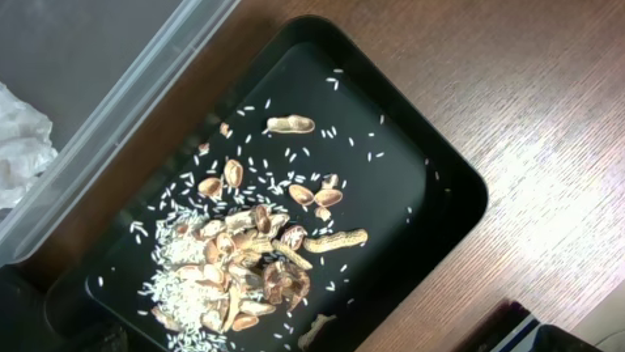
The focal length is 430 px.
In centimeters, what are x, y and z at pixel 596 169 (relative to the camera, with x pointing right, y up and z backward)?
(23.5, 0.5, -34.1)

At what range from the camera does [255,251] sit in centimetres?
31.8

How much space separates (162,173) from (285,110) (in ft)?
0.329

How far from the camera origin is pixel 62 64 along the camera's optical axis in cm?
29.5

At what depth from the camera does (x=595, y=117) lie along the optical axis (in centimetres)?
33.4

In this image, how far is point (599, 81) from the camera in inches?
13.00

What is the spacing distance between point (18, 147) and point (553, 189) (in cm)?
37.9

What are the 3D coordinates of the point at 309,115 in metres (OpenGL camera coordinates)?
(-0.002, 0.044, -0.314)

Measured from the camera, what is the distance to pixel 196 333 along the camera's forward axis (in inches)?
12.95

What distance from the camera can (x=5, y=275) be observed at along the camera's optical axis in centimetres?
30.8

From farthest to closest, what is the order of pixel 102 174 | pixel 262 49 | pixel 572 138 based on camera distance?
pixel 572 138, pixel 102 174, pixel 262 49

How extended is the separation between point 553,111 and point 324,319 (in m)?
0.246

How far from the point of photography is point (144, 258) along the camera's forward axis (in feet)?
1.046

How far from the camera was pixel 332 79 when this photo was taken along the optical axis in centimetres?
31.2

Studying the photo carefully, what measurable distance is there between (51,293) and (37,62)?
0.160m

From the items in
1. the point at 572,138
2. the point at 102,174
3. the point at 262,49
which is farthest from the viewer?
the point at 572,138

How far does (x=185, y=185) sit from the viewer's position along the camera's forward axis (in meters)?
0.313

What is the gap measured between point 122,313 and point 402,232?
225mm

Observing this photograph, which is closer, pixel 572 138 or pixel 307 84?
pixel 307 84

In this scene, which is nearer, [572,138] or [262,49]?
[262,49]

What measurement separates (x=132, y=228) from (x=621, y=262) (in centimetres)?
40.5

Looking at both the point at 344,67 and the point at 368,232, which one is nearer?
the point at 344,67

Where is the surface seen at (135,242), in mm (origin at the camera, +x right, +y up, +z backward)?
(-131, -50, -317)
